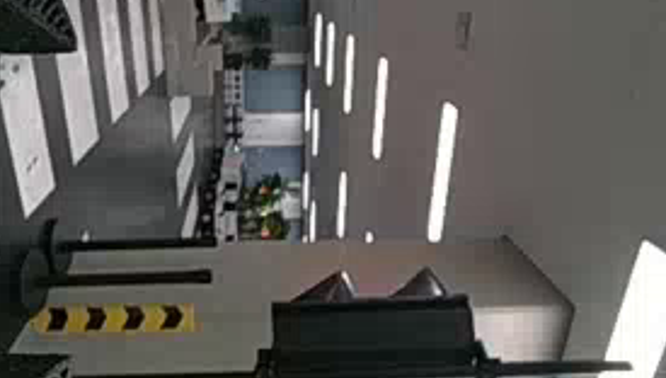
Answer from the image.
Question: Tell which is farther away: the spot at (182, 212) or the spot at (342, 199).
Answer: It's the spot at (342, 199).

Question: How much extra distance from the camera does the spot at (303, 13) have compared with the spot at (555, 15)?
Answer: Close to 1063 cm.

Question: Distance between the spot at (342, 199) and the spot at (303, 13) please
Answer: 641 cm

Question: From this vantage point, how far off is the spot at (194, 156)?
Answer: 890 cm from the camera.

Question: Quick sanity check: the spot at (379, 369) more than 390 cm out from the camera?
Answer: no

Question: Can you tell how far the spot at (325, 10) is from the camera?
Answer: Close to 1114 cm.

